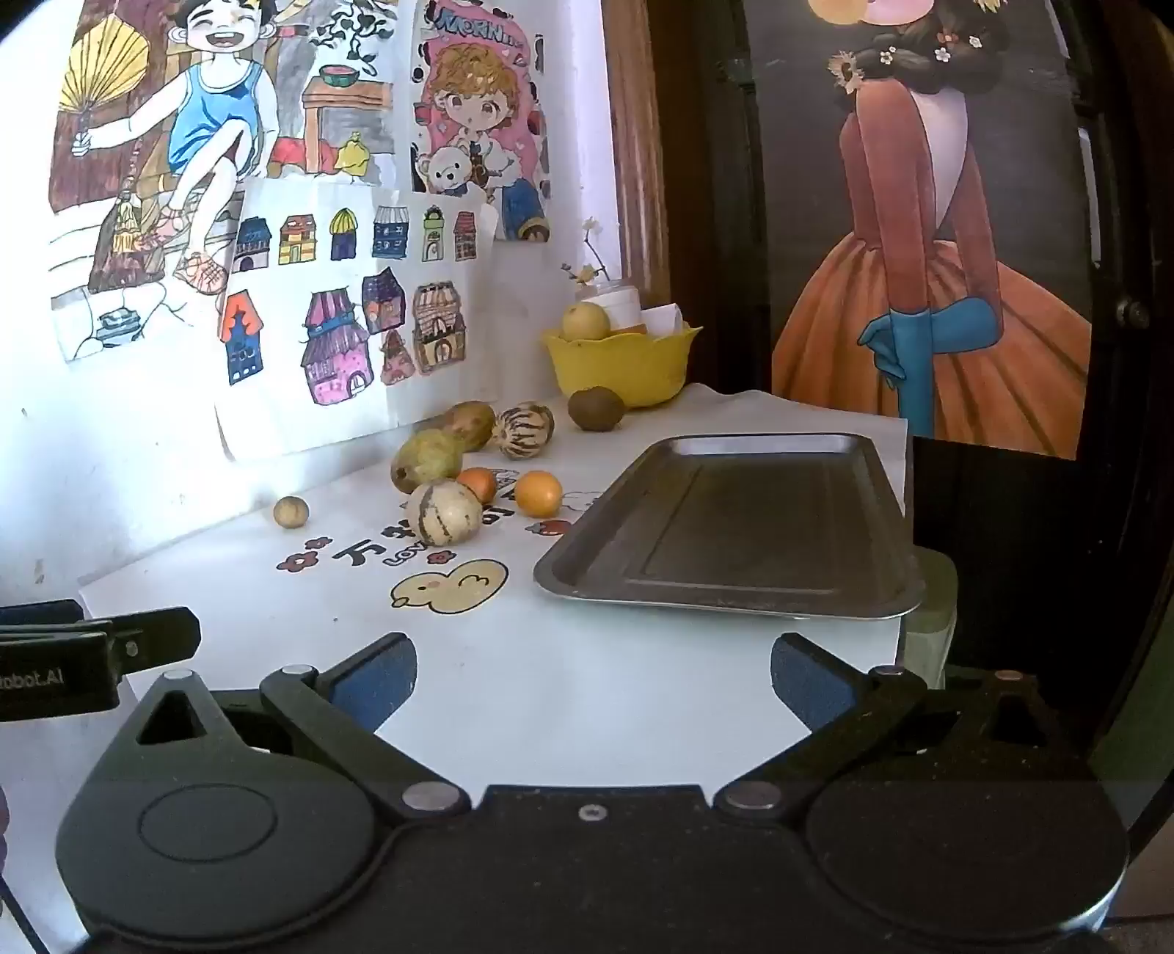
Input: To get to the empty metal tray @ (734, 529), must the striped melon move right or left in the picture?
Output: Right.
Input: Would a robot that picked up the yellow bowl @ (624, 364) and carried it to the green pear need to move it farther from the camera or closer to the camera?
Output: Closer.
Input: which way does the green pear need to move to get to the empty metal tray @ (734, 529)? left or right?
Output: Right.
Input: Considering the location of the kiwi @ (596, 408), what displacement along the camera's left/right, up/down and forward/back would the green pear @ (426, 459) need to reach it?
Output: Right by 13.4 cm, up by 6.9 cm and forward by 17.1 cm.
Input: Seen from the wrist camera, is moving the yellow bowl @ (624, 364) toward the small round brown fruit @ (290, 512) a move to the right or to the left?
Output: Left.
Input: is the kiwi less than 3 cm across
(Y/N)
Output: N.
